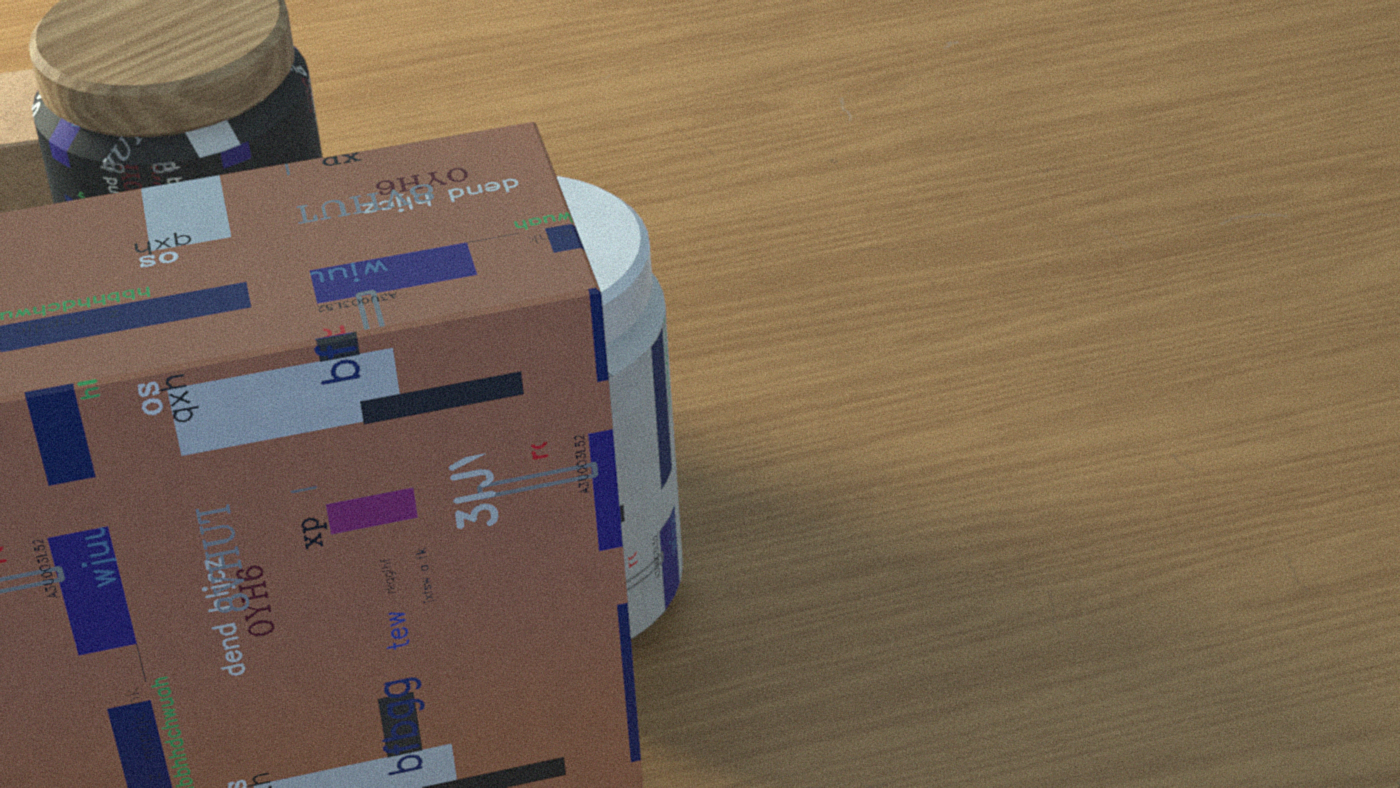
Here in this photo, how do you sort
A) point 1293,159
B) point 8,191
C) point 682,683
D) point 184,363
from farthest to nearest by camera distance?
point 1293,159 → point 8,191 → point 682,683 → point 184,363

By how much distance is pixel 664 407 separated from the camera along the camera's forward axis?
2.037ft

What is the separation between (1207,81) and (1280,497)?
21.1 centimetres

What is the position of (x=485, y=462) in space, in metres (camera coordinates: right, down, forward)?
(-0.038, 0.012, 0.464)

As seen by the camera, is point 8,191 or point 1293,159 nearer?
point 8,191

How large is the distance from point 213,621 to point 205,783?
4.1 cm

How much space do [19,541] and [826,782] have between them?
0.229m

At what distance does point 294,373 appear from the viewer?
44.2 cm

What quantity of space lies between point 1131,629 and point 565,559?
0.214 metres

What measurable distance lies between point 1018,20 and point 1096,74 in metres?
0.043

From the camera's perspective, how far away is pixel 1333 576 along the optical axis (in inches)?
25.94

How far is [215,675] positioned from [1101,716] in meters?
0.238

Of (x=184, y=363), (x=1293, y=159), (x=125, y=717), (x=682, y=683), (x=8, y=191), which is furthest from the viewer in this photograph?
(x=1293, y=159)

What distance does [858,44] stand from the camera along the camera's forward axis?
0.879 m

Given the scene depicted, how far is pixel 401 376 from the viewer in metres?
0.448

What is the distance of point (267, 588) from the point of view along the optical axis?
1.537 ft

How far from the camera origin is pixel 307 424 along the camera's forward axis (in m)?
0.449

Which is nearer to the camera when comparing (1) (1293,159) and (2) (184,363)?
(2) (184,363)

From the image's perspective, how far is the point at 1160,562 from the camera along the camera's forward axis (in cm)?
66.6

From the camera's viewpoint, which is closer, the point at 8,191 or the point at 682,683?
the point at 682,683

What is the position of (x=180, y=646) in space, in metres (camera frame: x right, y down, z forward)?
(-0.095, 0.046, 0.471)

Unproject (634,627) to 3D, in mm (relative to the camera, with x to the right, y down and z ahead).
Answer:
(-16, 58, 643)

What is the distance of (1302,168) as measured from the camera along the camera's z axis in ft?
2.646
